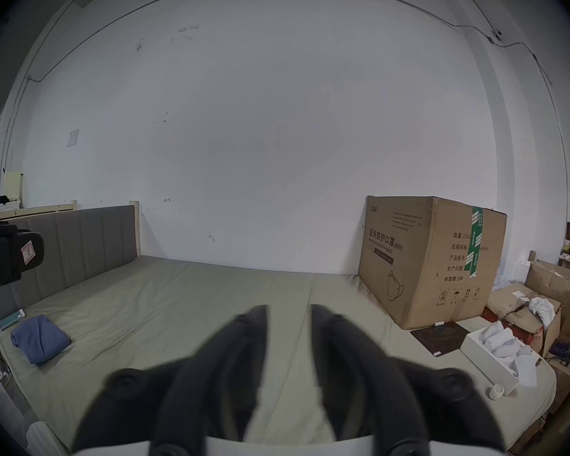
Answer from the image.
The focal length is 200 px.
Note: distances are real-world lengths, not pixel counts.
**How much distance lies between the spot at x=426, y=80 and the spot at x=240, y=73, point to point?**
Roughly 1.335 m

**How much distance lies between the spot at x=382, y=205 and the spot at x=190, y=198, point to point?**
Roughly 1.096 m

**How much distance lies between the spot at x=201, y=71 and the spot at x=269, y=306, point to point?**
Roughly 1.488 m

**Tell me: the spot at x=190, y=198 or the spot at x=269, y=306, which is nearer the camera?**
The spot at x=269, y=306

